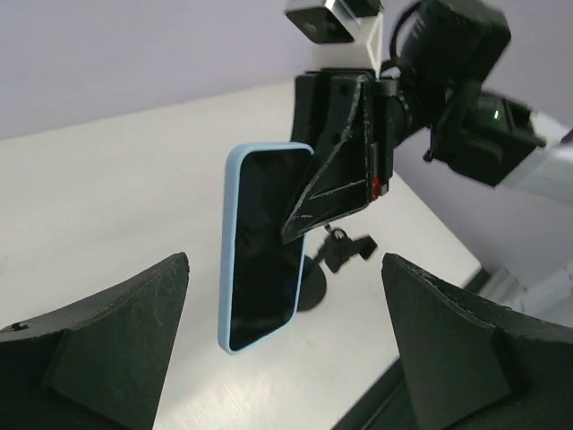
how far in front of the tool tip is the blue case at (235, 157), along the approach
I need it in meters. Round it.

0.08 meters

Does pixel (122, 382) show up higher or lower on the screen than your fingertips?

lower

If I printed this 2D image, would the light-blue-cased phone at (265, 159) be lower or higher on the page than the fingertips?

higher

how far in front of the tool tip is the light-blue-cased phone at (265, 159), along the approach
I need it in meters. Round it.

0.09 meters

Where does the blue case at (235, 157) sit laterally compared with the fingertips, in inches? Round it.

1 inch left

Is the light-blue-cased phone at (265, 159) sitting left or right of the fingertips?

left

